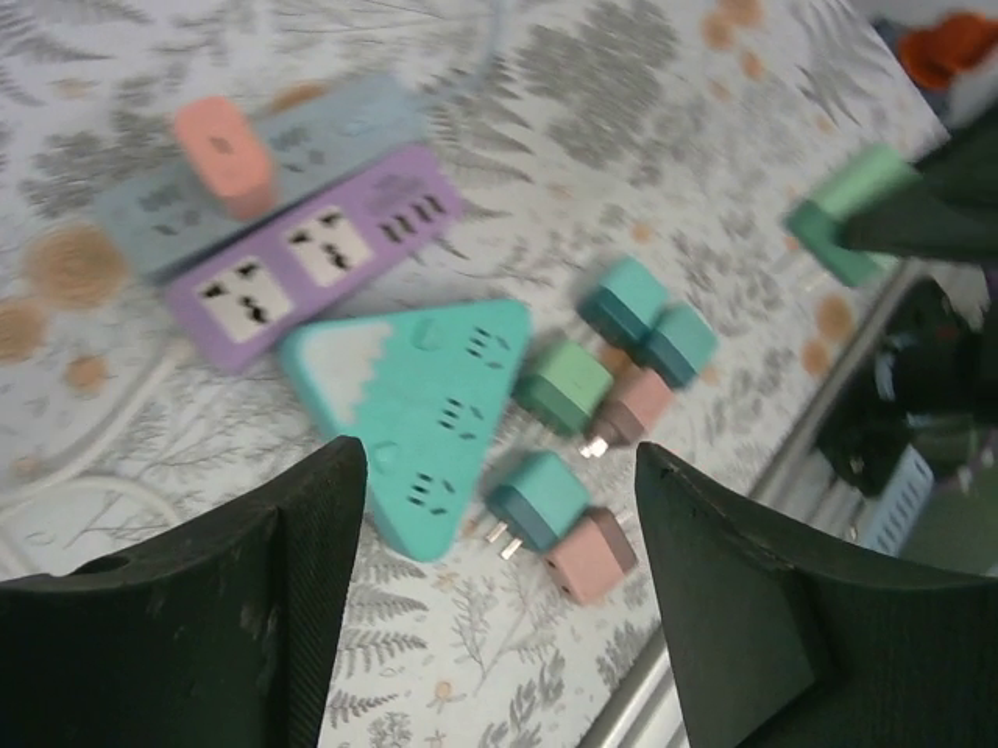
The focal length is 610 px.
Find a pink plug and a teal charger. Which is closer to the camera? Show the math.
Pink plug: pixel (640, 398), depth ≈ 35.7 cm
Teal charger: pixel (414, 382), depth ≈ 31.4 cm
Comparison: 31.4 < 35.7
Closer: teal charger
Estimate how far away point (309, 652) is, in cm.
10.7
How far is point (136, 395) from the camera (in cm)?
30.1
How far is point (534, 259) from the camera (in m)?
0.391
